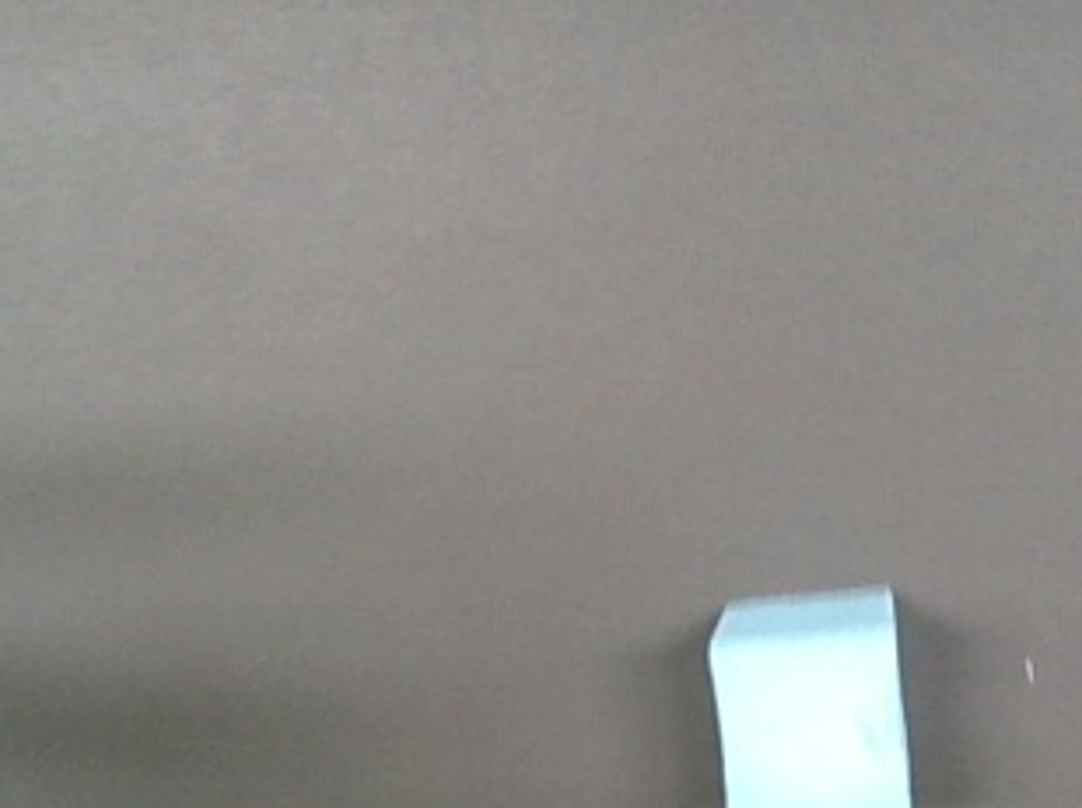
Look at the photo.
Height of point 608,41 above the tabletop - 0cm.
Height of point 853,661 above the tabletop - 6cm.
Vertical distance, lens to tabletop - 46cm.
